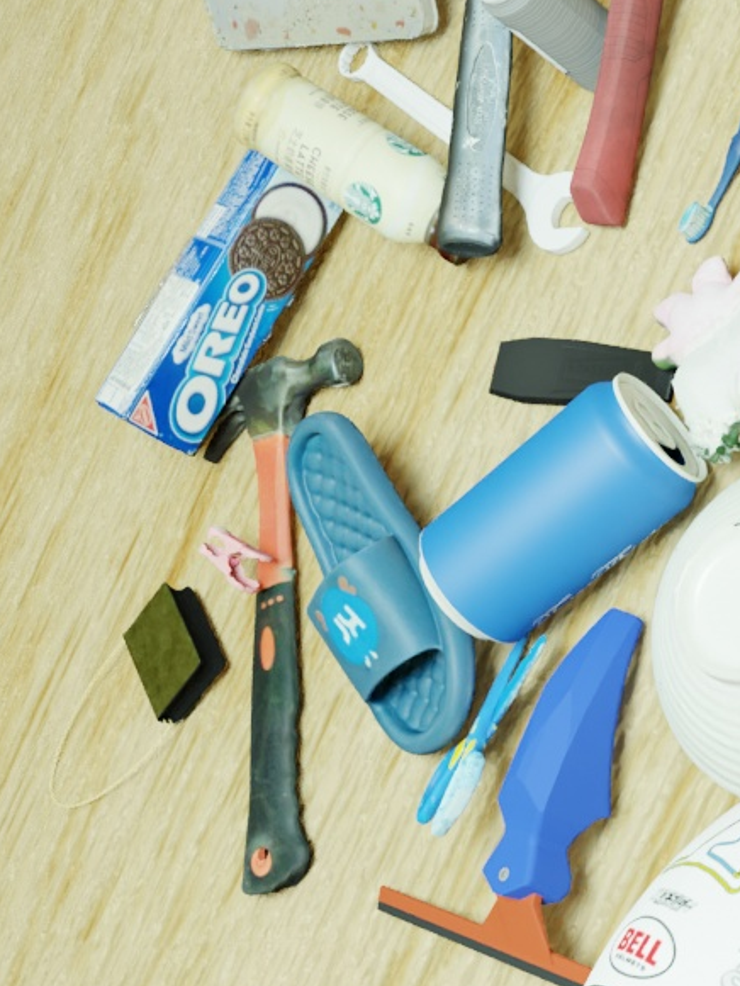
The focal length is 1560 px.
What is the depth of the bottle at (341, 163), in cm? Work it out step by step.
Edge pixels: (242, 92), (437, 214)
Actual size ≈ 13.8 cm
Size in pixels = √((437 - 242)² + (214 - 92)²) = 230 px
Distance from the camera = focal length × actual size / size in pixels = 1560 × 13.8 / 230 = 93.6 cm
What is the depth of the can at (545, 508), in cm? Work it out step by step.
Edge pixels: (444, 612), (676, 414)
Actual size ≈ 15.9 cm
Size in pixels = √((676 - 444)² + (612 - 414)²) = 305 px
Distance from the camera = focal length × actual size / size in pixels = 1560 × 15.9 / 305 = 81.3 cm
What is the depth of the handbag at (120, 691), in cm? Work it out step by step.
Edge pixels: (205, 607), (56, 805)
Actual size ≈ 16.3 cm
Size in pixels = √((205 - 56)² + (805 - 607)²) = 248 px
Distance from the camera = focal length × actual size / size in pixels = 1560 × 16.3 / 248 = 102.5 cm
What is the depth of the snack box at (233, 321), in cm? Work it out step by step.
Edge pixels: (296, 179), (141, 431)
Actual size ≈ 19.1 cm
Size in pixels = √((296 - 141)² + (431 - 179)²) = 296 px
Distance from the camera = focal length × actual size / size in pixels = 1560 × 19.1 / 296 = 100.7 cm
